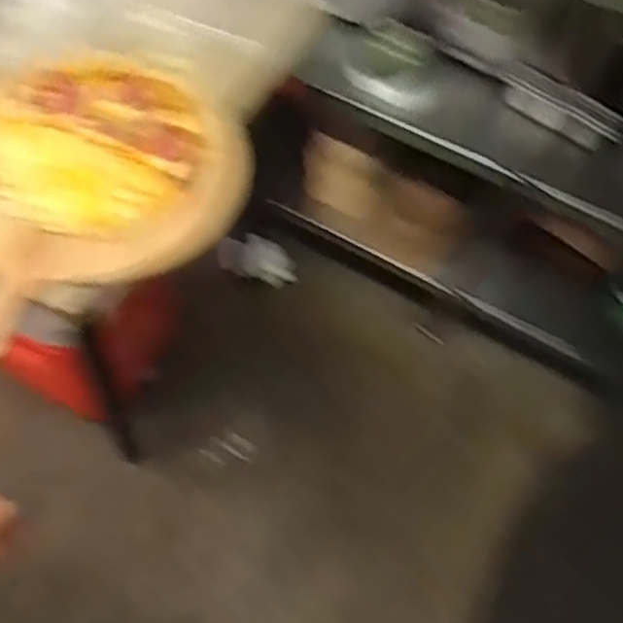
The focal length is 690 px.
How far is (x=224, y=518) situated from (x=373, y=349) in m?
0.516

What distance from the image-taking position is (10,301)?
73.1cm

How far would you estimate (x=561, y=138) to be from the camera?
3.729 feet

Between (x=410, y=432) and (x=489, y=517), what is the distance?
24.2cm

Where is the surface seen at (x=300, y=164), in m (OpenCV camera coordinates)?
(-0.028, -0.316, 1.517)

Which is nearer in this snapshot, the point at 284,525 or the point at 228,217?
the point at 228,217

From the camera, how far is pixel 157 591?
1360 mm

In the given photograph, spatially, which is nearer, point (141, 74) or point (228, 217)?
point (228, 217)

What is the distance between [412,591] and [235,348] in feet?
2.109

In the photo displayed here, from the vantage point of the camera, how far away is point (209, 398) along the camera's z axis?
1529mm

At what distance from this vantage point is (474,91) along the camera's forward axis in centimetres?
123.0

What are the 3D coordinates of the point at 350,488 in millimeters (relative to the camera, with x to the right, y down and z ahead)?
(83, 394, 1540)

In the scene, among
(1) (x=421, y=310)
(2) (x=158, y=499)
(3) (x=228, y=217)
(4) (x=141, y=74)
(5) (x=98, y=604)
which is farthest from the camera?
(1) (x=421, y=310)

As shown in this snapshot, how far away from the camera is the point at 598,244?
143.8 cm

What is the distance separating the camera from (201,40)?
0.943m

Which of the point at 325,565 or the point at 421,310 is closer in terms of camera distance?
the point at 325,565

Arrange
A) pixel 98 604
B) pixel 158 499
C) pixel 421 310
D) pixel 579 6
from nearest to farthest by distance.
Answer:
pixel 579 6, pixel 98 604, pixel 158 499, pixel 421 310

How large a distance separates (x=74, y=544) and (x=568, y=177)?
3.645 ft

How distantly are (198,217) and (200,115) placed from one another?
0.213 m

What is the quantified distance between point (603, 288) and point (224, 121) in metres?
0.907

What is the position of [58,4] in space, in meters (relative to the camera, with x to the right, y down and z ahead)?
(-0.371, -0.448, 1.002)

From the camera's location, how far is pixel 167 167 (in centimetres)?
81.1

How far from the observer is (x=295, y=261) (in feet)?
5.404
